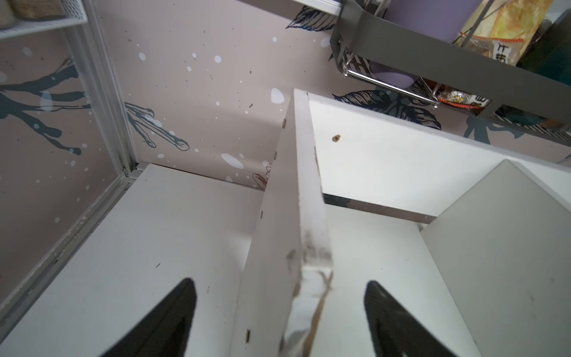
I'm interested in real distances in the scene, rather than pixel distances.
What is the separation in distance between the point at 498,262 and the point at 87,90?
641 mm

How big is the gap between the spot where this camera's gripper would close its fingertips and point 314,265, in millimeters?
47

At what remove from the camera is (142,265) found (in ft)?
1.198

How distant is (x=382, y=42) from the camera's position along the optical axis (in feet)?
0.695

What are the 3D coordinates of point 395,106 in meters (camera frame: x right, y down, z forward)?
(0.251, -0.141, 0.443)

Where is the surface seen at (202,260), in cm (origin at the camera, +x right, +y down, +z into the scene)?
(-15.8, 15.9, 39.6)

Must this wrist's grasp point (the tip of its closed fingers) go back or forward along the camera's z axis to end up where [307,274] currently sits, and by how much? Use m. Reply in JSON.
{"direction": "back", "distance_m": 0.038}

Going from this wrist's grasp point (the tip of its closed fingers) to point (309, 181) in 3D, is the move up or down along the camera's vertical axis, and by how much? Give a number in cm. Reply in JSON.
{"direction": "up", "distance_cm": 4.8}

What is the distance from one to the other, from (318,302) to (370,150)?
0.484ft

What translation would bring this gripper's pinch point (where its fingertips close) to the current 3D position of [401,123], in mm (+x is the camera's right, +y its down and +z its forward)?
(98, -90, 70)

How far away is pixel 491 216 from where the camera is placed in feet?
0.569

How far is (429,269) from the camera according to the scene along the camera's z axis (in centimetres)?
21.4

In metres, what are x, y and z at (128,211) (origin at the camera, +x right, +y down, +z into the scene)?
(-0.326, 0.074, 0.425)

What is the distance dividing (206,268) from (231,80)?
0.358 meters

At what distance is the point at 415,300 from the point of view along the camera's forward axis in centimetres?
19.4

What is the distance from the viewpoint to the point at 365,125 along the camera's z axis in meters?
0.164

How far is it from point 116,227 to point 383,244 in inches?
18.78

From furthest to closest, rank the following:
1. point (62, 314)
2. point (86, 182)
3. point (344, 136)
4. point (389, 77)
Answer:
point (86, 182) > point (62, 314) > point (389, 77) > point (344, 136)

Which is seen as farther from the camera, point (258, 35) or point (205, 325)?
point (258, 35)

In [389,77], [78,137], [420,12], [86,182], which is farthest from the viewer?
[86,182]

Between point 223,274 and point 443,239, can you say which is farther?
point 223,274

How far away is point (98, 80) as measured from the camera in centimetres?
39.3

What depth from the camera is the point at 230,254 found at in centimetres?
41.7

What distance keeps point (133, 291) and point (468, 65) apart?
0.554m

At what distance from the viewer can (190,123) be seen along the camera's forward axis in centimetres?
47.8

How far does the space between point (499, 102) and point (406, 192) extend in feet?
0.564

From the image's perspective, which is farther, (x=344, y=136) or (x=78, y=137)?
(x=78, y=137)
